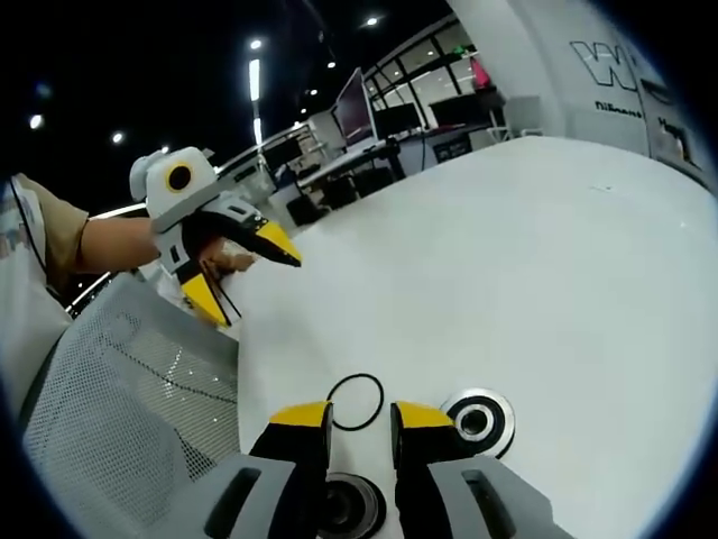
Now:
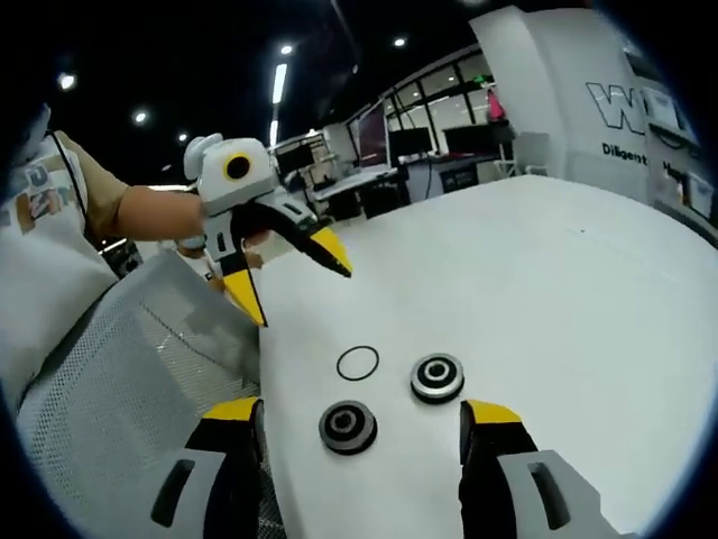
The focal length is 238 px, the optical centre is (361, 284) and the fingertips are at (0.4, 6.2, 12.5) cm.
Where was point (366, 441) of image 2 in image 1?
[374, 526]
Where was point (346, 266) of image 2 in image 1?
[294, 256]
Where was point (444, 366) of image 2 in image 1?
[485, 411]
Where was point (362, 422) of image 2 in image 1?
[362, 507]
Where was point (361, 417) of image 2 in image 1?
[359, 497]
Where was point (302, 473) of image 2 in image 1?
out of view
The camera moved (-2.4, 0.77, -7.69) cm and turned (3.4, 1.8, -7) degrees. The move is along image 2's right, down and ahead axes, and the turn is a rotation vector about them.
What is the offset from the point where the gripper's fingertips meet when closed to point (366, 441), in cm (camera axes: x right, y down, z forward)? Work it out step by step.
In image 1: (374, 526)
Lens distortion: too large to triangulate
Depth by eye ≈ 14.0 cm
Right of the camera ≈ 0.3 cm
Down from the camera ≈ 11.0 cm
From the fingertips = (right, down, depth) − fingertips = (0.3, 11.0, 14.0) − (0.4, 6.2, 12.5) = (-0.1, 4.8, 1.5) cm
If I closed now, would that point be between the fingertips? no
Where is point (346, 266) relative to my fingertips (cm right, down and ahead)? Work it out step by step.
In image 1: (294, 256)
Lens distortion: small
Without the rotation = (294, 256) rotated by (-3.4, -1.8, 7) degrees = (289, 262)
Disparity in x = 289 − 346 = -57 px
Pixels from centre = 289 − 361 = -72 px
Depth = (focal length × move right − pixels from centre × move ahead) ÷ disparity = (238 × (-2.4) − (-72) × (-7.69)) ÷ (-57) = (-571.2 − 553.68) ÷ (-57) = -1124.88 ÷ (-57) = 19.7 cm
Right of the camera = (x − centre x) × depth ÷ focal length = (346 − 361) × 19.7 ÷ 238 = -1.2 cm
Down from the camera = (y − centre y) × depth ÷ focal length = (266 − 284) × 19.7 ÷ 238 = -1.5 cm
From the fingertips = (right, down, depth) − fingertips = (-1.2, -1.5, 19.7) − (0.4, 6.2, 12.5) = (-1.6, -7.7, 7.2) cm
If I closed now, would that point be between the fingertips? no
